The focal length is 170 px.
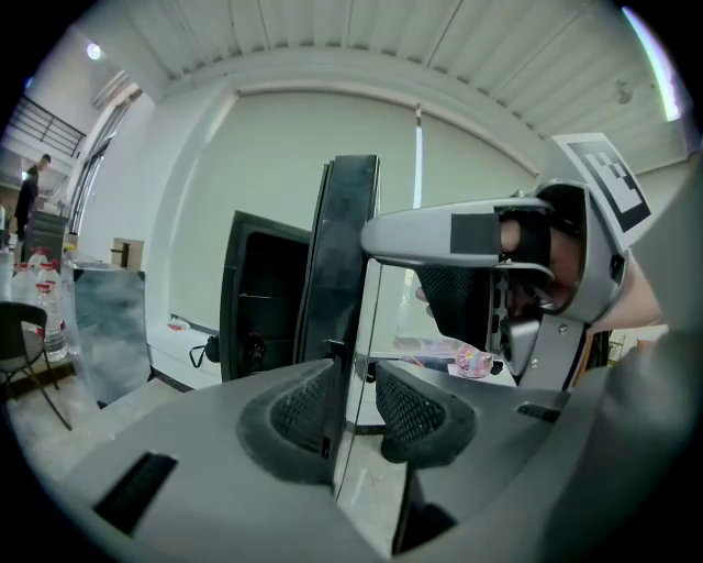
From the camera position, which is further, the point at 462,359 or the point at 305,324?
the point at 462,359

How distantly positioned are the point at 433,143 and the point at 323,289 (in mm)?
1632

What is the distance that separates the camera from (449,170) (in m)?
1.093

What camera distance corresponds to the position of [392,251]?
86 mm

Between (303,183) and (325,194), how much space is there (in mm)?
1084

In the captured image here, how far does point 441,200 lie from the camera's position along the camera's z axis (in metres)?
1.081

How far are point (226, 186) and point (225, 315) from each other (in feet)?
3.889

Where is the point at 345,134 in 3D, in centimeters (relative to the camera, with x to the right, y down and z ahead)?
(-6.3, -106.3, 101.3)

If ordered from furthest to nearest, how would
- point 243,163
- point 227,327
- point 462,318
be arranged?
1. point 243,163
2. point 227,327
3. point 462,318

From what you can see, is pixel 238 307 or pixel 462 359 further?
pixel 462 359

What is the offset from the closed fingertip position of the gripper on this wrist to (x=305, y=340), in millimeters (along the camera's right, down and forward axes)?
(-43, -7, 5)

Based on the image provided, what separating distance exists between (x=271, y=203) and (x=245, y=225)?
85.3 cm

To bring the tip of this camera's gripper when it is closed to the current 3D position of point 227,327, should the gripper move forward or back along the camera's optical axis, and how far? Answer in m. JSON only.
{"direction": "forward", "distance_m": 0.157}

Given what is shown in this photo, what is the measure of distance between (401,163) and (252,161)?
42.97 inches

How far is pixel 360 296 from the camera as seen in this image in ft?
0.370

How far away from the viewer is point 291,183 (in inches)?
38.60

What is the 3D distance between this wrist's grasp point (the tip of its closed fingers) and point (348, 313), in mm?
30

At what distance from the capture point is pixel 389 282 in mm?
1054

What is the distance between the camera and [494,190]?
1.142 m

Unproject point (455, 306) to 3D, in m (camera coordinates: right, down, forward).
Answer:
(0.078, 0.022, 0.115)

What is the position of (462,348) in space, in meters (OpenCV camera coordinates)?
(0.781, 0.508, 1.011)

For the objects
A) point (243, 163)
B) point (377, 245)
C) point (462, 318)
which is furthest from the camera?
point (243, 163)

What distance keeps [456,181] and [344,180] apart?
145.9cm

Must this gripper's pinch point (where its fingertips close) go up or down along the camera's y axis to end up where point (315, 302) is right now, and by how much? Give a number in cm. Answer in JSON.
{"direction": "up", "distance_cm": 3.5}

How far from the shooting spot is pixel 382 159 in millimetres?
1041

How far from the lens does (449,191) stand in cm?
109.0
